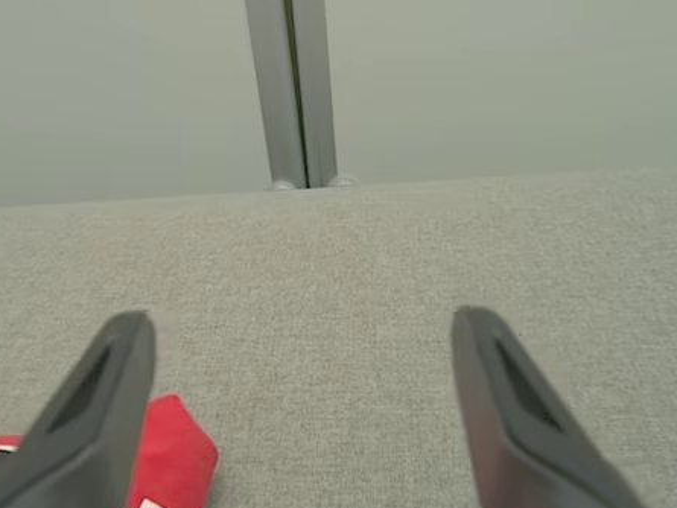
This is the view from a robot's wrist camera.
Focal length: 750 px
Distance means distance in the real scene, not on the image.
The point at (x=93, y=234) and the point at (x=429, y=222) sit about 8.1 inches from each other.
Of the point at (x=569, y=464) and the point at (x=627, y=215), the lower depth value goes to the point at (x=569, y=464).
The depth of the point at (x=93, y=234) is 17.9 inches.
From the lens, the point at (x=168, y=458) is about 9.7 inches away.
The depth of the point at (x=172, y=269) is 16.0 inches.
